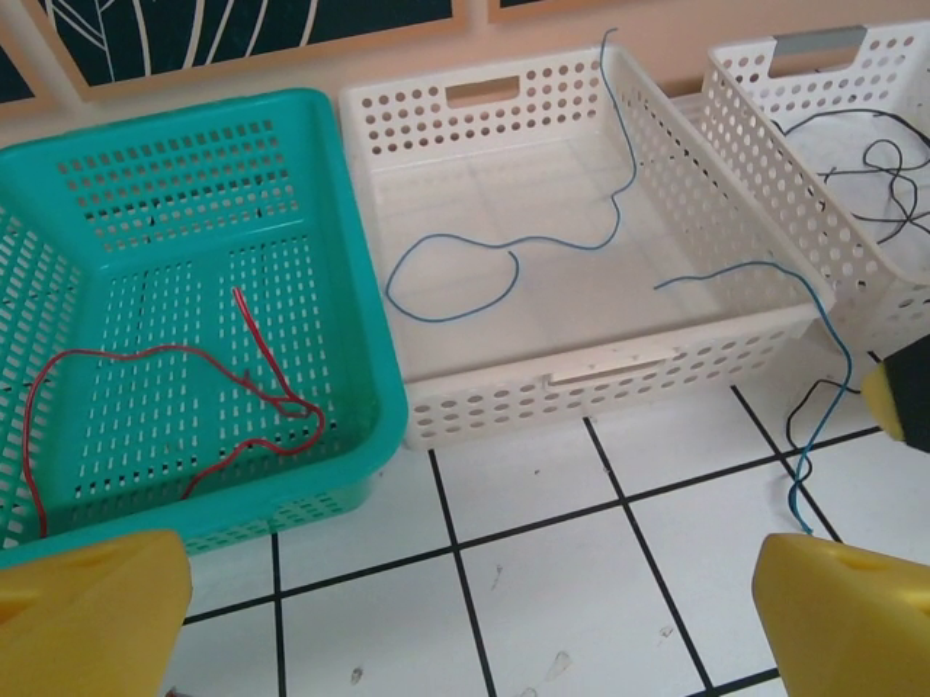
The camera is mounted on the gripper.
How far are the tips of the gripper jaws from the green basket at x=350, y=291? approximately 24.4 cm
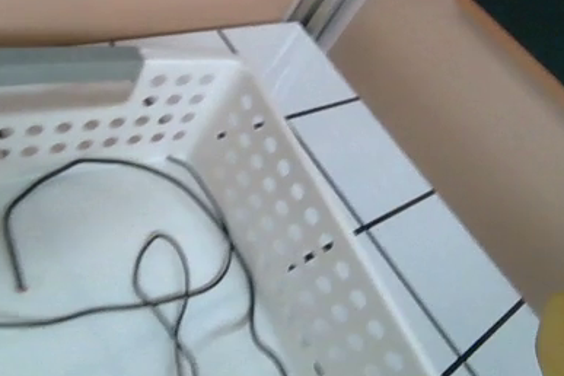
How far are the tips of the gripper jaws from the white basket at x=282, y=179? approximately 21.0 cm
